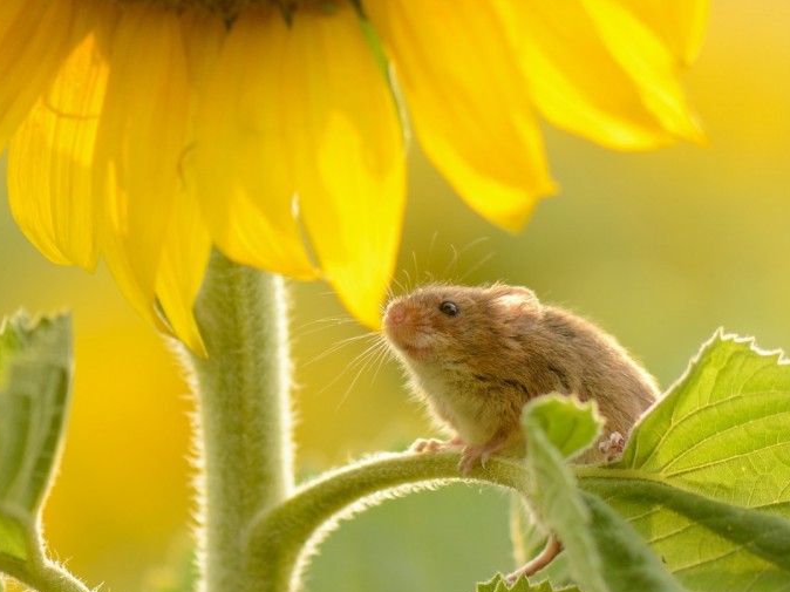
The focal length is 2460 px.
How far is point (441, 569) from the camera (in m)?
0.64
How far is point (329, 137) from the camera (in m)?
0.45
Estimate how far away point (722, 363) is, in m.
0.43
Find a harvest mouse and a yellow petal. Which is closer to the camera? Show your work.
Harvest mouse: at (510, 372), depth: about 53.8 cm
Yellow petal: at (142, 152), depth: about 46.4 cm
Compare the depths: 46.4 < 53.8
Closer to the camera: yellow petal
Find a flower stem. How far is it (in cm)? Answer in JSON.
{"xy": [231, 505], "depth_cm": 47.0}
